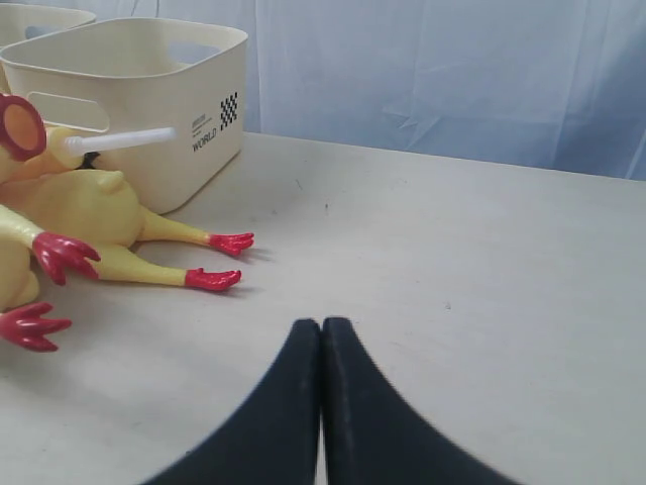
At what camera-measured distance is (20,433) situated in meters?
0.294

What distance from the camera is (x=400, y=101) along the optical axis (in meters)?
0.759

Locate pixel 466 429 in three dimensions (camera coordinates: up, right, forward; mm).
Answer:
(-129, 90, 311)

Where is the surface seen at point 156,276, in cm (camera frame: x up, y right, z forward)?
(-4.5, -13.3, 40.3)

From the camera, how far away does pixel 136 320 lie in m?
0.375

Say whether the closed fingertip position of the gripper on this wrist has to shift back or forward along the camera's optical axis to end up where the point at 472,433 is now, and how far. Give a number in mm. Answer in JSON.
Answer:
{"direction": "forward", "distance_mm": 188}

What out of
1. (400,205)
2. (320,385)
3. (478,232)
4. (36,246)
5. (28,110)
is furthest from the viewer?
(400,205)

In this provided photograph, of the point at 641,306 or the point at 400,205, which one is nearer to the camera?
the point at 641,306

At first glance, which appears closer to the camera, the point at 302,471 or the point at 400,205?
the point at 302,471

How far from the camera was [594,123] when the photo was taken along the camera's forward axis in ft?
2.355

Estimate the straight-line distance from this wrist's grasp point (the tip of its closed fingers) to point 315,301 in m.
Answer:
0.285

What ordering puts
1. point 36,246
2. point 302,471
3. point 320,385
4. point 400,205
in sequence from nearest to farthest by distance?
point 302,471 → point 320,385 → point 36,246 → point 400,205

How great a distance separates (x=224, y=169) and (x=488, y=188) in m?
0.314

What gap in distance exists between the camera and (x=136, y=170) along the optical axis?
1.496 ft

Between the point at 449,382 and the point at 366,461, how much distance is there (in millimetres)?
301

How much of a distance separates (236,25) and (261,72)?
0.076m

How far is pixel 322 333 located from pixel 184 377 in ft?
0.844

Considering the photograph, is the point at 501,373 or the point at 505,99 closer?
the point at 501,373

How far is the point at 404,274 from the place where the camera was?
1.443ft

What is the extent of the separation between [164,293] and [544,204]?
16.47 inches

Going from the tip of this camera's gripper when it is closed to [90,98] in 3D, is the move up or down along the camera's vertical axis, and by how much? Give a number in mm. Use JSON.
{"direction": "up", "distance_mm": 134}

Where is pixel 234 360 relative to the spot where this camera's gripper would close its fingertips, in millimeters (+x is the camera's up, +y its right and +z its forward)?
(-65, -60, 227)

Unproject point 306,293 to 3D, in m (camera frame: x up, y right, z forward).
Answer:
(-0.060, -0.012, 0.411)

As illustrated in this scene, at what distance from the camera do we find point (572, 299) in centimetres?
42.4

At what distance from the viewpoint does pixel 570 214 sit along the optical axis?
0.547m

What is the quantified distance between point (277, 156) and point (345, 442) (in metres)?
0.582

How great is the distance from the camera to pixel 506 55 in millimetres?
695
